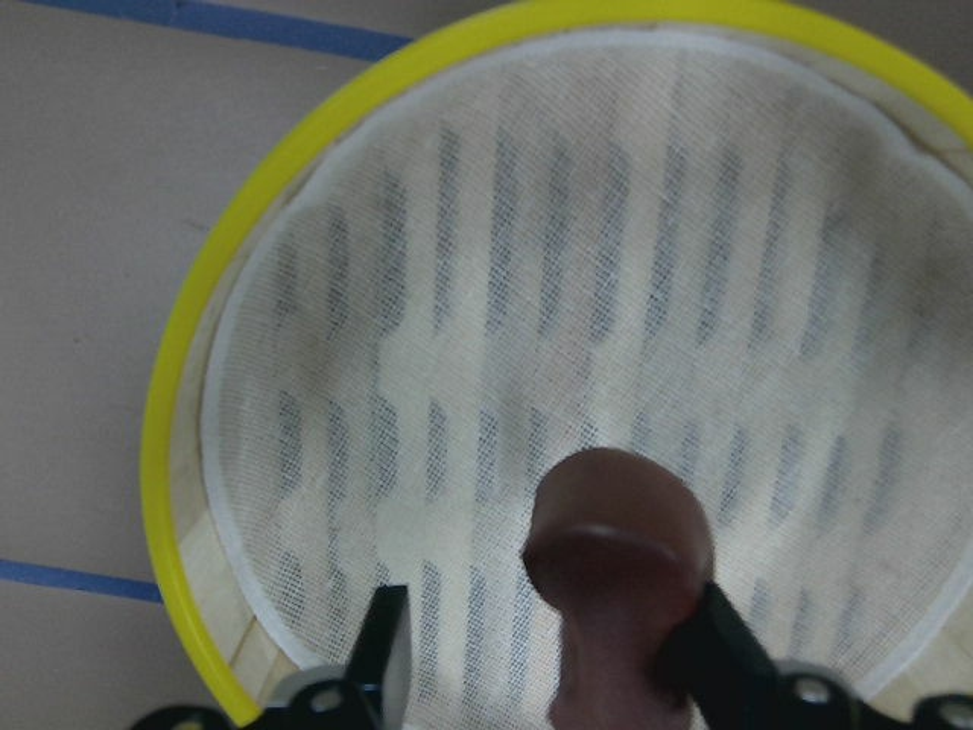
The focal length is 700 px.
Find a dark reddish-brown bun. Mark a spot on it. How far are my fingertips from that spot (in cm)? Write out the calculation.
Where the fingertips would meet: pixel (545, 620), depth ≈ 16.0 cm
Dark reddish-brown bun: pixel (618, 525), depth ≈ 13.7 cm
Ahead = object depth - fingertip depth = 13.7 - 16.0 = -2.3 cm
Right of the fingertips ≈ 1.2 cm
Down from the fingertips ≈ -2.7 cm
Distance = √(ahead² + right² + down²) = √((-2.3)² + 1.2² + (-2.7)²) = 3.7 cm
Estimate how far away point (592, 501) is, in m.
0.142
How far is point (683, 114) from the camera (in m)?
0.167
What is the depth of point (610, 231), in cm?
17.8
